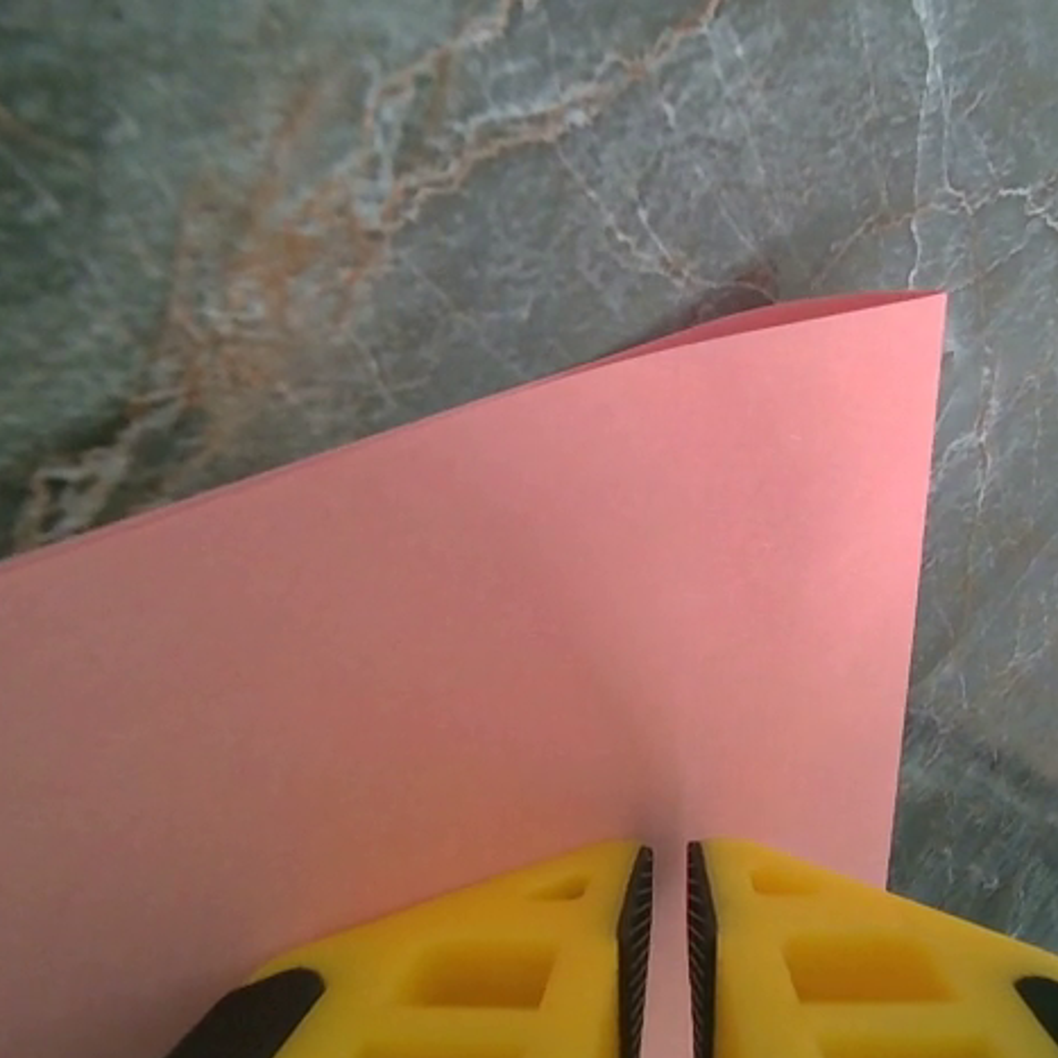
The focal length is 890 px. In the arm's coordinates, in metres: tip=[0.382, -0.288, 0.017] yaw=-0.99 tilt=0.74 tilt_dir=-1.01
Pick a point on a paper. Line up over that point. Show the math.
Paper: pixel (601, 601)
Where the gripper would land: (664, 875)
Error right in the picture ≈ -0.006 m
Error up in the picture ≈ 0.036 m
Picture right, in the arm's axes = (cos(yaw), sin(yaw)) = (cos(-0.99), sin(-0.99)) = (0.549, -0.836)
Picture up, in the arm's axes = (-sin(yaw), cos(yaw)) = (0.836, 0.549)
Move = error right × picture right + error up × picture up = -0.006 × (0.549, -0.836) + 0.036 × (0.836, 0.549) = (0.027, 0.025) m
Goal = tip + move = (0.382, -0.288) + (0.027, 0.025) = (0.409, -0.263) m
Distance to move = √(0.027² + 0.025²) = 0.037 m
Lined up to begin with (within 0.02 m)? 0.037 ≥ 0.02, so no
